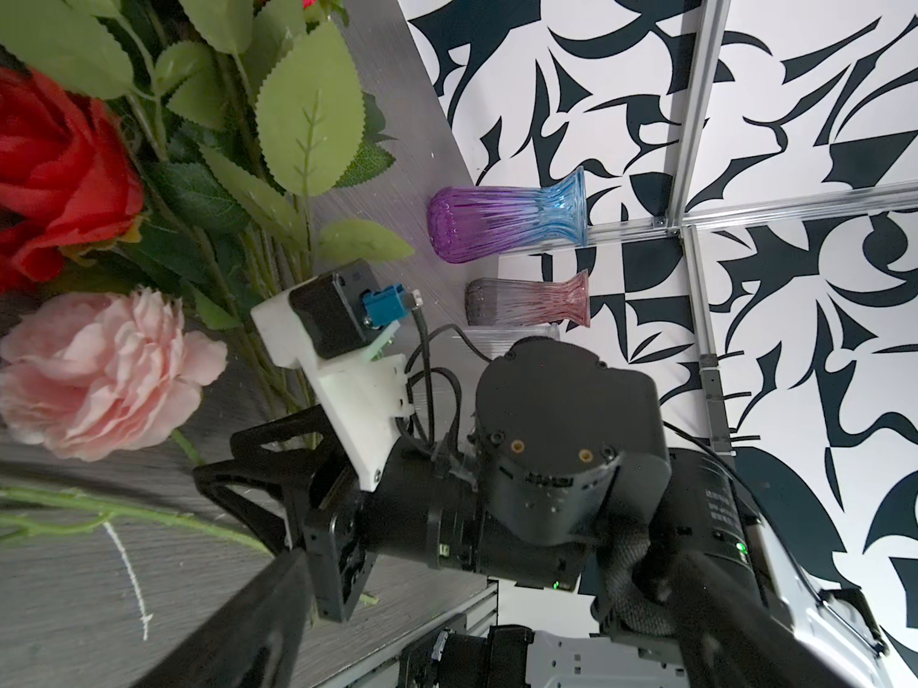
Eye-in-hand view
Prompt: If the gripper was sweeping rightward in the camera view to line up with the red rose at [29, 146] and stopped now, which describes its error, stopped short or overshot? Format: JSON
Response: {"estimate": "overshot"}

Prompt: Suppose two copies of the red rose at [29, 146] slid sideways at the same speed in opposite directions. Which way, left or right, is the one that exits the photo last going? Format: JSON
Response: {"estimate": "right"}

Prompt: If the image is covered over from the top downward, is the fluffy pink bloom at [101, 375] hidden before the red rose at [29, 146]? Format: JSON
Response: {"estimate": "no"}

